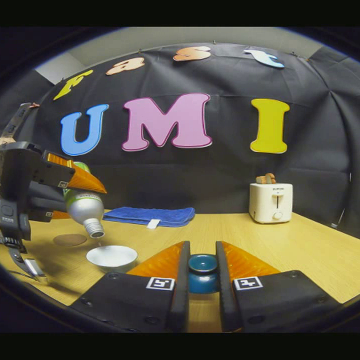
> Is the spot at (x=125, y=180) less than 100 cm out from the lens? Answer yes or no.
yes
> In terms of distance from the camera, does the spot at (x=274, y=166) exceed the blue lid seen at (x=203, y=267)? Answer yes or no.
yes
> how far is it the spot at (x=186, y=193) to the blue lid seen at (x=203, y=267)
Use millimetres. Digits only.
515
